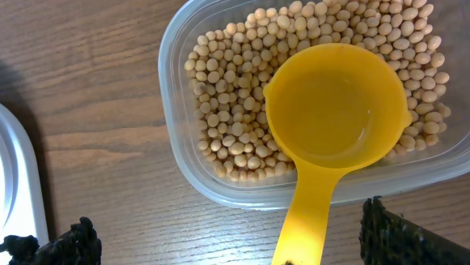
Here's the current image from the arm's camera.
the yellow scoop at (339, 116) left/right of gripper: Right
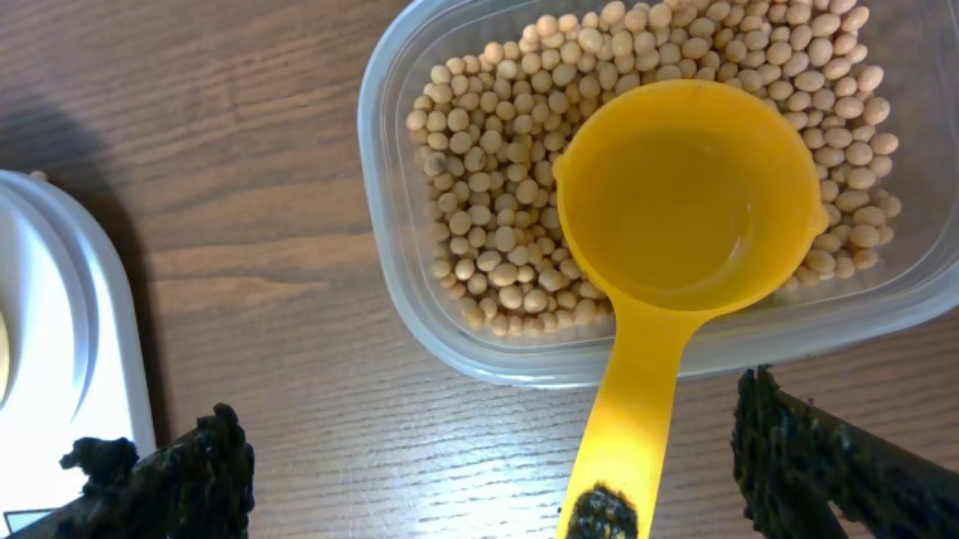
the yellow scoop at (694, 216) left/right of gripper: Right
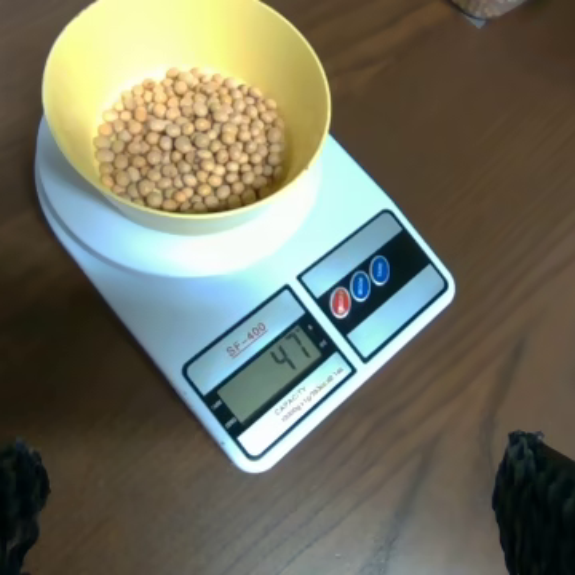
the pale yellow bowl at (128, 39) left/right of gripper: Left
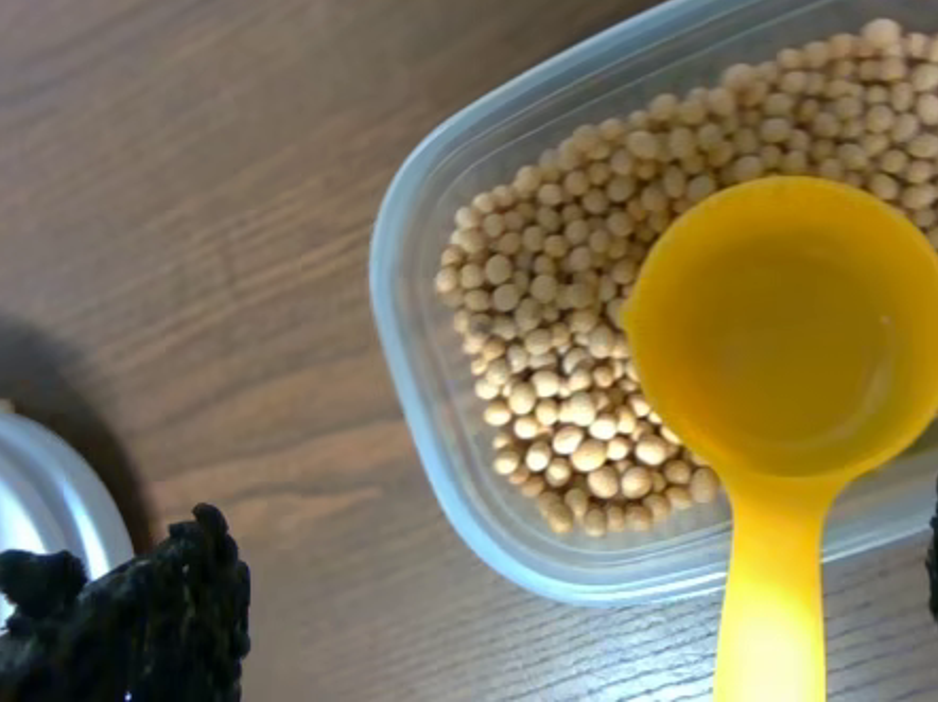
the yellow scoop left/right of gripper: Right
